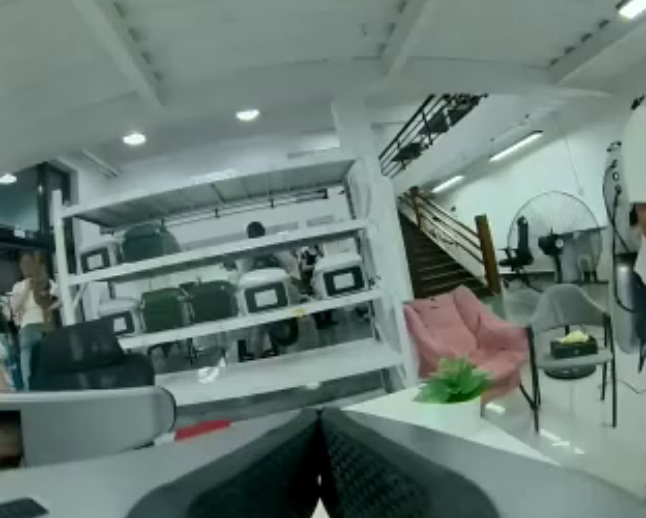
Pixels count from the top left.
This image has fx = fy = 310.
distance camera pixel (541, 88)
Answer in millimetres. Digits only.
2764
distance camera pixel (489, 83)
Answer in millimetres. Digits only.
2669
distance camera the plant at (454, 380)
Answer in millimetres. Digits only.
633
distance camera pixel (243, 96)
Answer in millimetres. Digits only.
2357
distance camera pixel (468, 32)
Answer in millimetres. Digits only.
2176
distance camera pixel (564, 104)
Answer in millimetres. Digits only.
3537
